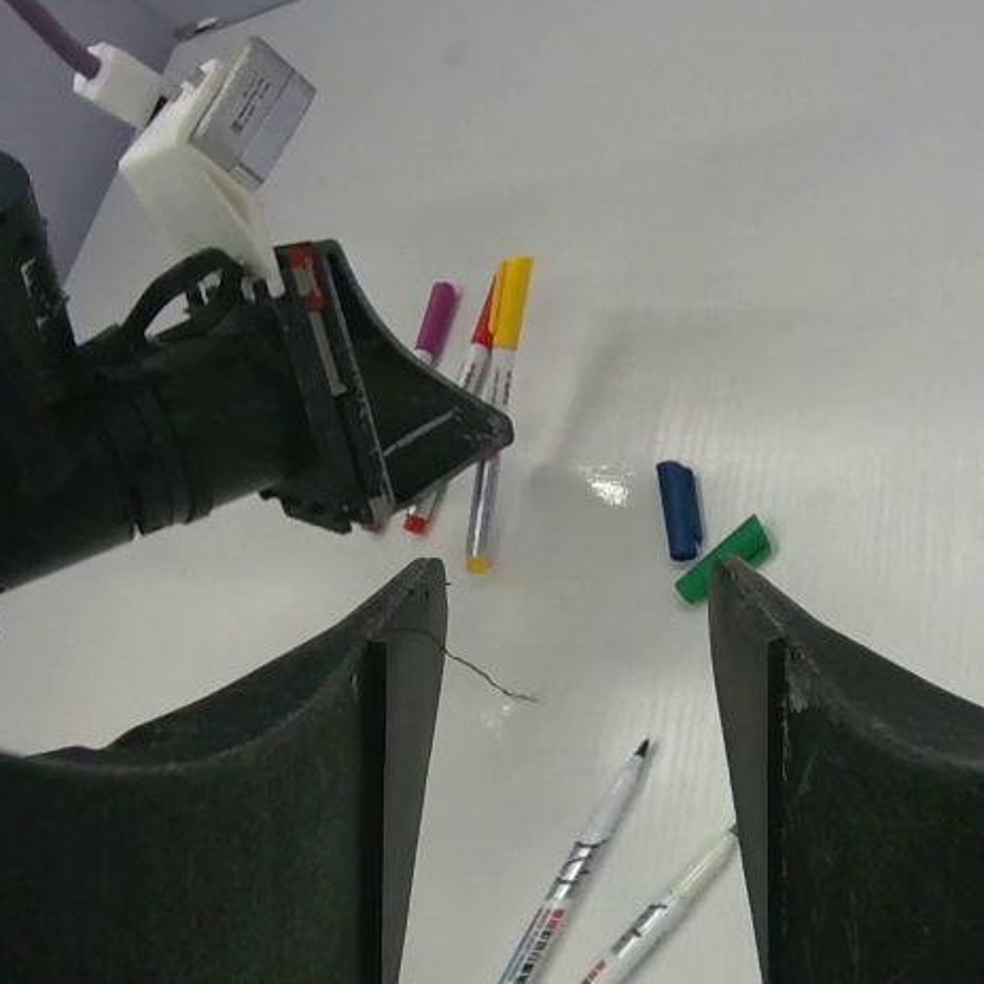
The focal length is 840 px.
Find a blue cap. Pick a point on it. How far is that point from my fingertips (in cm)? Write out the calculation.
Where the fingertips would meet: pixel (575, 574), depth ≈ 15.0 cm
Blue cap: pixel (675, 476), depth ≈ 34.2 cm
Ahead = object depth - fingertip depth = 34.2 - 15.0 = 19.2 cm
Right of the fingertips ≈ 3.9 cm
Down from the fingertips ≈ -2.0 cm
Distance = √(ahead² + right² + down²) = √(19.2² + 3.9² + (-2.0)²) = 19.7 cm
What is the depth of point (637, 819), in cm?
30.6
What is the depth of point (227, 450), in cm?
26.0
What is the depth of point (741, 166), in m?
0.399
